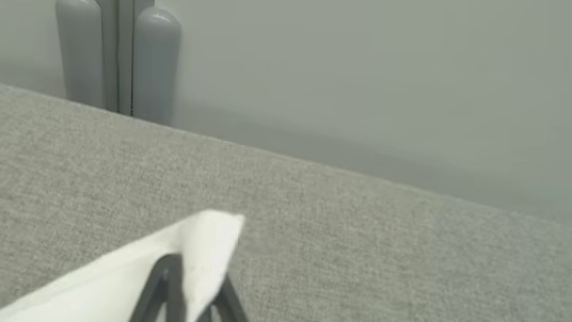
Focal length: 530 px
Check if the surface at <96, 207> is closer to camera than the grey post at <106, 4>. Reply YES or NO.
YES
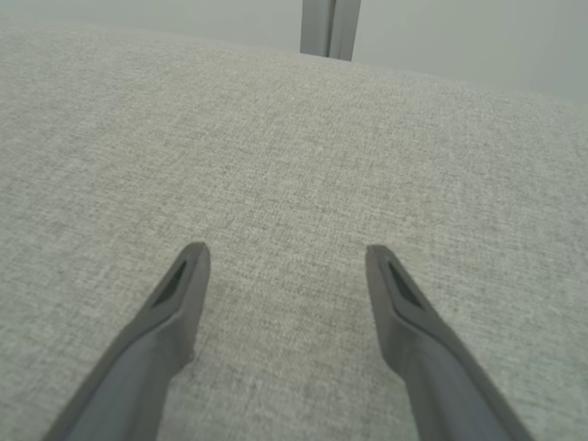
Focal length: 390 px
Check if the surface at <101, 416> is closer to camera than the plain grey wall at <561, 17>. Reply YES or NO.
YES
